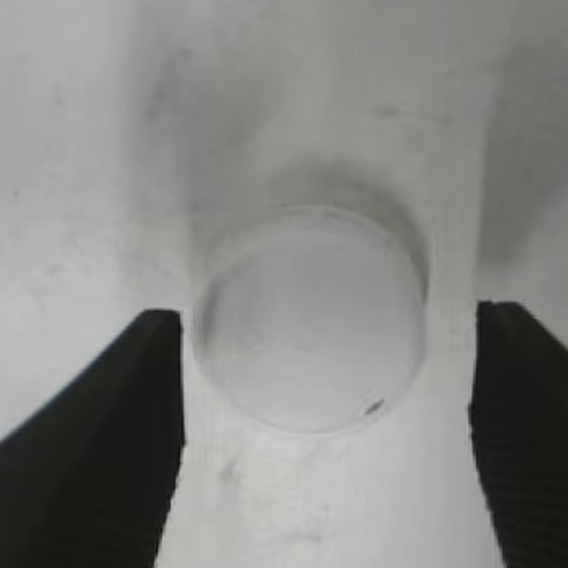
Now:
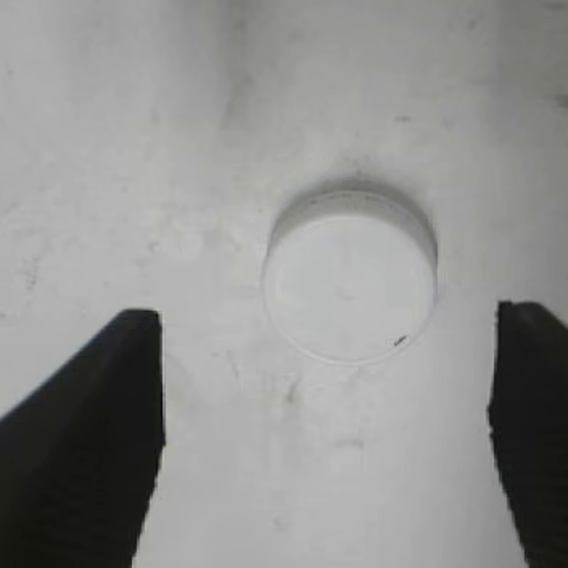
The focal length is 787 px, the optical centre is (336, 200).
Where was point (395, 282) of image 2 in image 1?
[369, 328]
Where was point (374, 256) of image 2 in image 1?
[343, 292]
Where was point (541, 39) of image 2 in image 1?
out of view
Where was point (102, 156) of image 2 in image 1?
out of view
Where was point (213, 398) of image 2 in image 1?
hidden
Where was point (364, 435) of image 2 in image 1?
[323, 528]
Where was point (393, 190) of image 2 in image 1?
[371, 207]
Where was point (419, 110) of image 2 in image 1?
[409, 101]
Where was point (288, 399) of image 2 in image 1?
[226, 478]
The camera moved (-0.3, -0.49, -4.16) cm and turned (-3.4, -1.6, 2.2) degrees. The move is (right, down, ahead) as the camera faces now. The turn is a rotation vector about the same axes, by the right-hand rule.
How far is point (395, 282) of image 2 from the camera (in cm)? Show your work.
In image 1: (369, 328)
Lens distortion: small
With the camera's turn undone = (369, 328) rotated by (3.4, 1.6, -2.2) degrees = (395, 279)
Parallax in y = 279 − 282 = -3 px, too small to triangulate
Depth ≈ 17.1 cm
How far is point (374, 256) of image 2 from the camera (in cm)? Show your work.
In image 1: (343, 292)
Lens distortion: small
With the camera's turn undone = (343, 292) rotated by (3.4, 1.6, -2.2) degrees = (368, 244)
Parallax in y = 244 − 256 = -12 px
Pixels from centre = 244 − 200 = 44 px
Depth = (focal length × move down − pixels from centre × move ahead) ÷ parallax = (787 × (-0.49) − 44 × (-4.16)) ÷ (-12) = (-385.63 − (-183.04)) ÷ (-12) = -202.59 ÷ (-12) = 16.9 cm
